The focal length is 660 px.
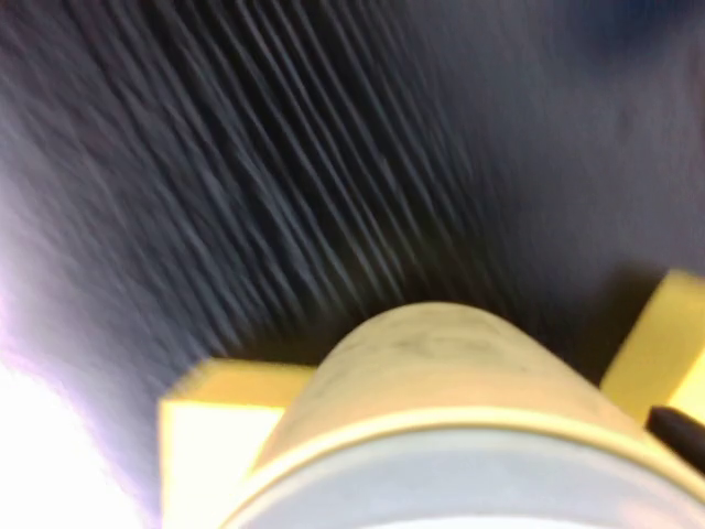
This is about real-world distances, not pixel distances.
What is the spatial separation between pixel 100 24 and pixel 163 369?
4.39 inches

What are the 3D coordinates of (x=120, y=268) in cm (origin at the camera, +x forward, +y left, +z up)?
(21.8, 7.3, 0.1)

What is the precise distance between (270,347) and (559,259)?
0.10 meters

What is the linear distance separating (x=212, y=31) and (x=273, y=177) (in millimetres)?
48

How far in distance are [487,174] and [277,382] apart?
93 millimetres

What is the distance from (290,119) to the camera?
0.685 ft

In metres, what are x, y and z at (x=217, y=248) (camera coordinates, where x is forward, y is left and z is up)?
(0.216, 0.041, 0.008)

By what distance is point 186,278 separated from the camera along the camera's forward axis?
0.22m

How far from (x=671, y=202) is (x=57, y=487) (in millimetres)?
221

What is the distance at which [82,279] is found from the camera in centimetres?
22.0

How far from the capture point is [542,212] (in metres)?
0.21

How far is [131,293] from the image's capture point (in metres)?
0.22

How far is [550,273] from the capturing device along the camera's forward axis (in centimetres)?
21.2

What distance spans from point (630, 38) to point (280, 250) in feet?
0.41

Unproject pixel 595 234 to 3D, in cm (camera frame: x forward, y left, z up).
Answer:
(20.9, -7.9, 1.2)

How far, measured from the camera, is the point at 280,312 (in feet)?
0.71

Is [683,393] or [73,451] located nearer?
[683,393]

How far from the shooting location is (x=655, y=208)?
0.679 ft

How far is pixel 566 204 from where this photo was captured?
20.8cm
